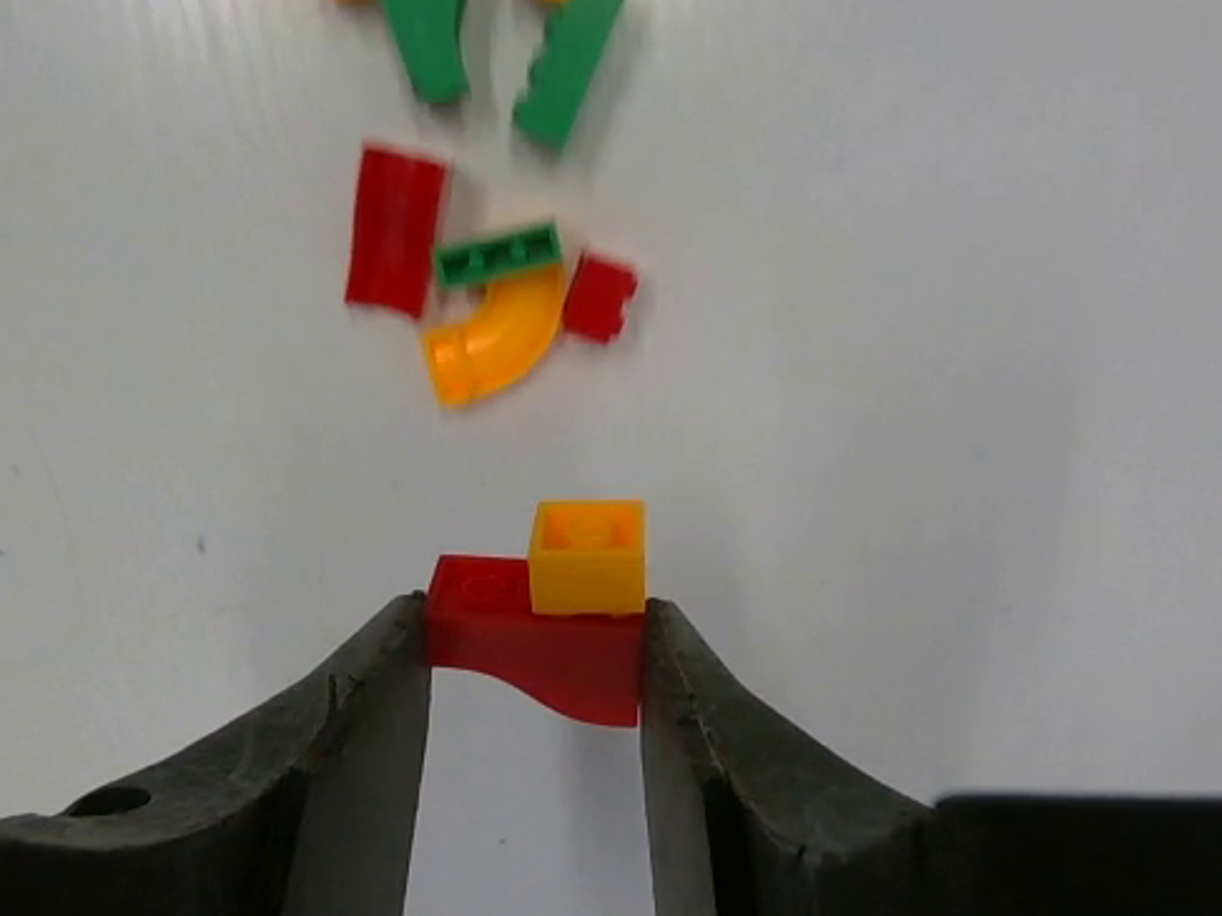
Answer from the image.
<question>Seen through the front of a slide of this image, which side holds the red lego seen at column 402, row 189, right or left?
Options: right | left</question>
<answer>left</answer>
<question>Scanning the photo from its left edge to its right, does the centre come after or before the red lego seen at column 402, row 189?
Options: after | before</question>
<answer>after</answer>
